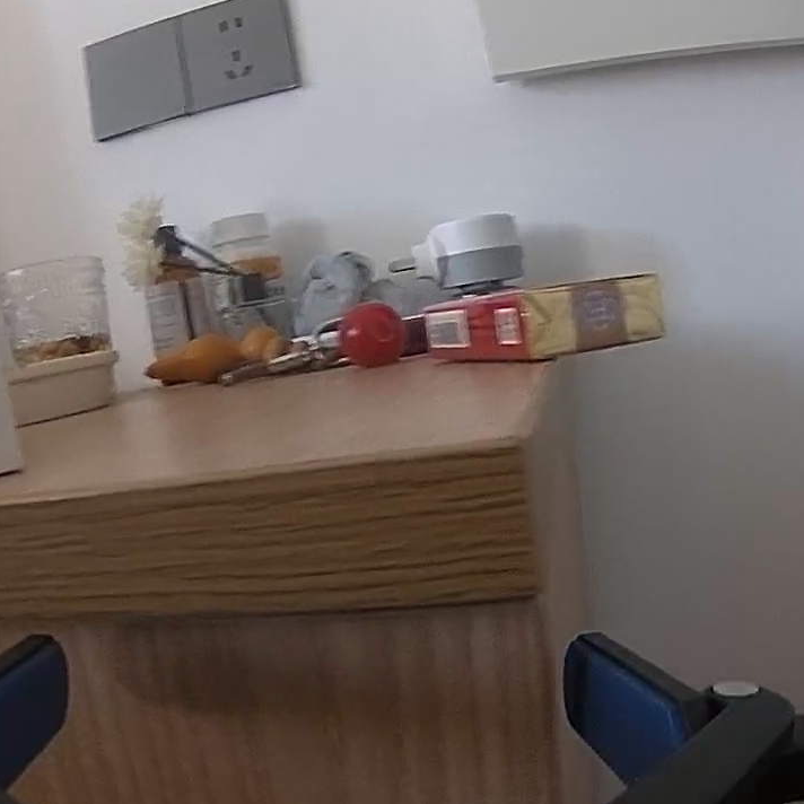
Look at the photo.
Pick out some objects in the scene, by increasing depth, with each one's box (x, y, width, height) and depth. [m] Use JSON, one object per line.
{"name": "red and yellow box", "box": [423, 274, 242, 87], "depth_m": 0.243}
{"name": "red ball", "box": [339, 302, 68, 65], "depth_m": 0.363}

